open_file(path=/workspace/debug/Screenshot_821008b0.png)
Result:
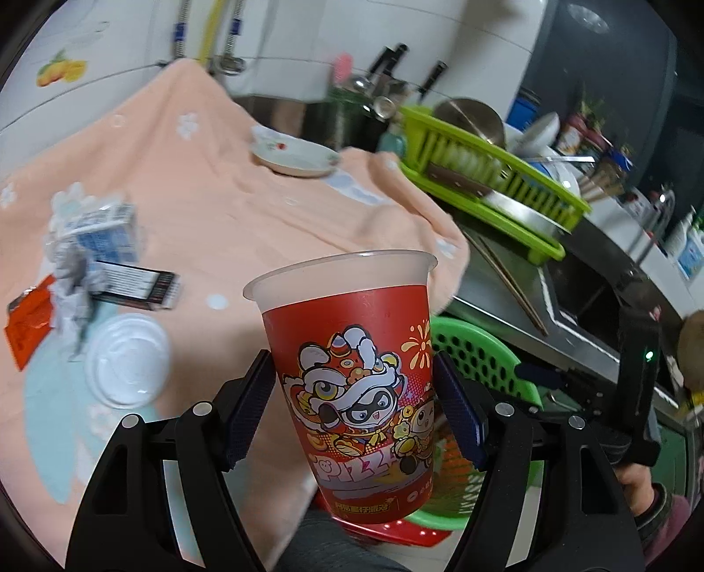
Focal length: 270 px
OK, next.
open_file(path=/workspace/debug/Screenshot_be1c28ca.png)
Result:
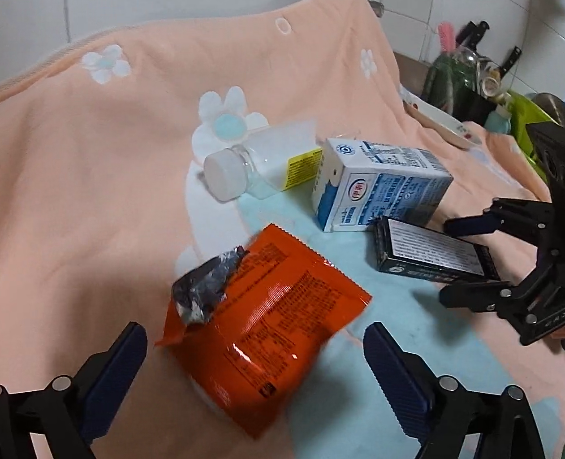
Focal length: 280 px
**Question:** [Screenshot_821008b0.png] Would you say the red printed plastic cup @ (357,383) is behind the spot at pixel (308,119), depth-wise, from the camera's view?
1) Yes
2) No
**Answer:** 2

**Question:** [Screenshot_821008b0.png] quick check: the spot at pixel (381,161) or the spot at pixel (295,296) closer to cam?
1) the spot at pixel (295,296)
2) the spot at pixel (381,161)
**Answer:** 1

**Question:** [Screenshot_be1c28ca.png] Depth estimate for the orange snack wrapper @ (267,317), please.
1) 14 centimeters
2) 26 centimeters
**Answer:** 1

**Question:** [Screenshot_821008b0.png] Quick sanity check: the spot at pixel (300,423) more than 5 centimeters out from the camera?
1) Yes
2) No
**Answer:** 1

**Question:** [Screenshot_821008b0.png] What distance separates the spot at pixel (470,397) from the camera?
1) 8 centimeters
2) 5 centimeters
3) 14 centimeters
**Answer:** 1

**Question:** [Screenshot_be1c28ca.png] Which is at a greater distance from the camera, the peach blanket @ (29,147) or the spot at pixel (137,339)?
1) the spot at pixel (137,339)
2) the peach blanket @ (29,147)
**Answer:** 2

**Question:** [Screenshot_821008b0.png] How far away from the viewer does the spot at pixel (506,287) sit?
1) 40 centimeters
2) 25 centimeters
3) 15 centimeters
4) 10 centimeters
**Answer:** 1

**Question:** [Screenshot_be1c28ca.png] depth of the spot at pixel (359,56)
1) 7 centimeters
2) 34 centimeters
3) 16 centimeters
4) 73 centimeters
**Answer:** 2

